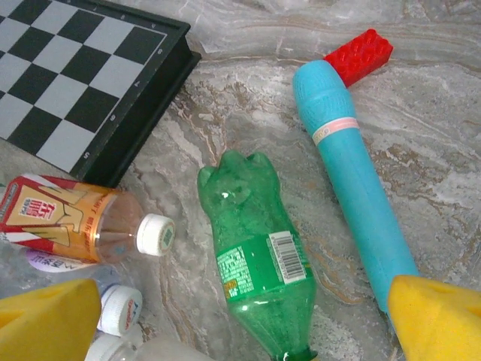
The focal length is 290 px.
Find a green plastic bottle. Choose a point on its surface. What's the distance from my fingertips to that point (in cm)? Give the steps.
Where the fingertips would meet: at (244, 292), depth ~ 9.3 cm
Green plastic bottle: at (255, 256), depth ~ 17.8 cm
Ahead = object depth - fingertip depth = 17.8 - 9.3 = 8.5 cm
Right of the fingertips ~ 0.8 cm
Down from the fingertips ~ 1.0 cm
Straight-line distance = sqrt(ahead**2 + right**2 + down**2) = sqrt(8.5**2 + 0.8**2 + 1.0**2) = 8.6 cm
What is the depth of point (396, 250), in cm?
19.5
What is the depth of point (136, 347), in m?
0.225
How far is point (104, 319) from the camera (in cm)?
19.5
